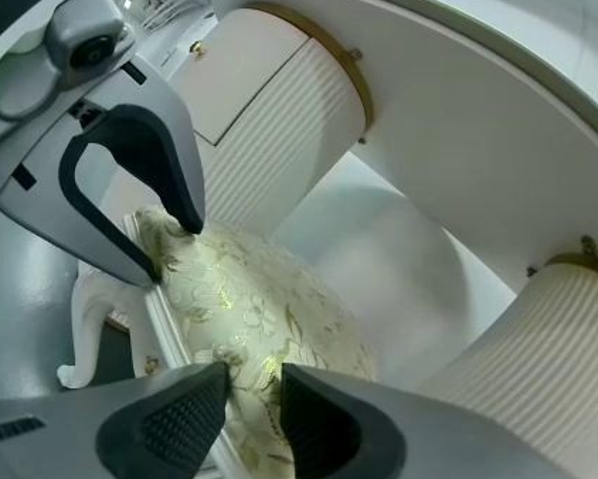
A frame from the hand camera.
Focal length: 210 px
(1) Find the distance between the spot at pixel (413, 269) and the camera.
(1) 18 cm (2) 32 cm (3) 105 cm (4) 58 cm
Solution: 4
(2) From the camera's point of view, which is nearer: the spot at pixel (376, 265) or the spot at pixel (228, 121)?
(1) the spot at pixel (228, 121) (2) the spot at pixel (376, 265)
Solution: 1
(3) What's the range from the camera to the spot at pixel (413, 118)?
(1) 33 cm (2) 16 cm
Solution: 1
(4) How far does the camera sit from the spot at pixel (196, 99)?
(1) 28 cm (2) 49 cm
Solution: 1
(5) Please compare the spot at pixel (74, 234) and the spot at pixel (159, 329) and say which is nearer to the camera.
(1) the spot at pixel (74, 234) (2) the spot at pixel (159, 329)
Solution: 1
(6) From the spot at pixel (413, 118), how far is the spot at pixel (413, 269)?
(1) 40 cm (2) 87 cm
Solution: 1
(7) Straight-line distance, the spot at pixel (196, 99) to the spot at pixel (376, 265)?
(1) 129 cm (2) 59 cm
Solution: 2
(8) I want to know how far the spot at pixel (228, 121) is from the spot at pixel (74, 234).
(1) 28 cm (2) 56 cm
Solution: 1
